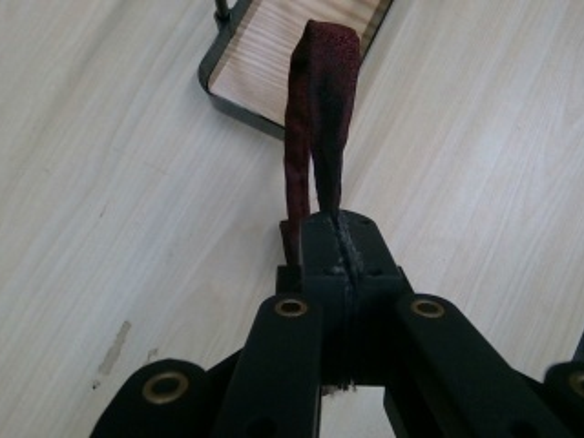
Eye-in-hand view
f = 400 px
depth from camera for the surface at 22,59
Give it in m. 0.297 meters.
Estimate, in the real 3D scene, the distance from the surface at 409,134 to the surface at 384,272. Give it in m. 0.229 meters.
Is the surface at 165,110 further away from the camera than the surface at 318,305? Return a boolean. True
